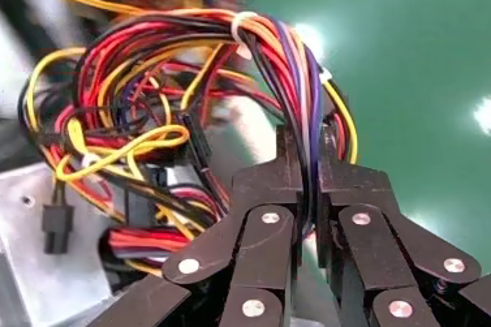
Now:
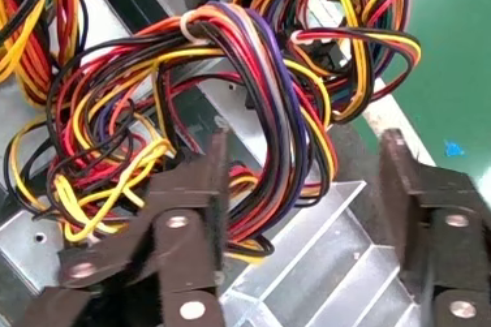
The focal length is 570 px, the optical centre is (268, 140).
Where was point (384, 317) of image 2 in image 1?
hidden
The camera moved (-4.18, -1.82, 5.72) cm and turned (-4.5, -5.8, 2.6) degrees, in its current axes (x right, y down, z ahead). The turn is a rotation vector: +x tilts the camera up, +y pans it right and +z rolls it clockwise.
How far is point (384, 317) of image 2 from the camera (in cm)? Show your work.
Same point in image 1: hidden, so can't triangulate
Depth by eye: about 46.4 cm
